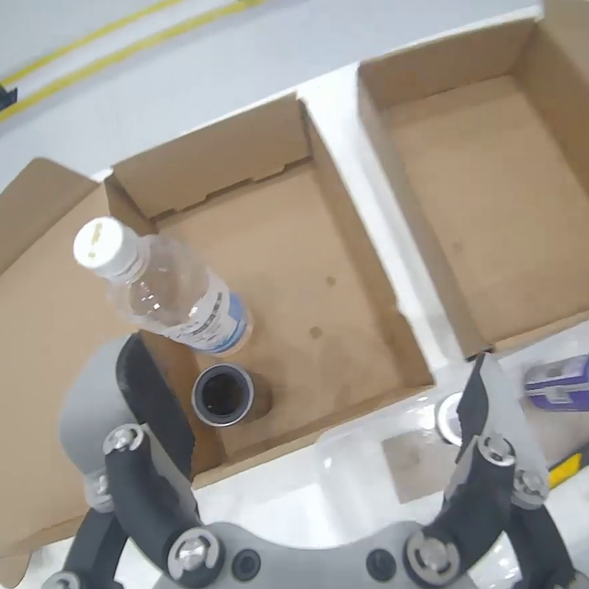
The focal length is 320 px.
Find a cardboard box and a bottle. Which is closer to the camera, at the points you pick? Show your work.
Cardboard box: at (563, 164), depth ≈ 34.3 cm
Bottle: at (162, 285), depth ≈ 20.0 cm
Compare the depths: 20.0 < 34.3
Closer: bottle
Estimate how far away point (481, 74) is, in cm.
36.6
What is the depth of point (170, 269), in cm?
20.0
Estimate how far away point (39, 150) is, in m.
1.54
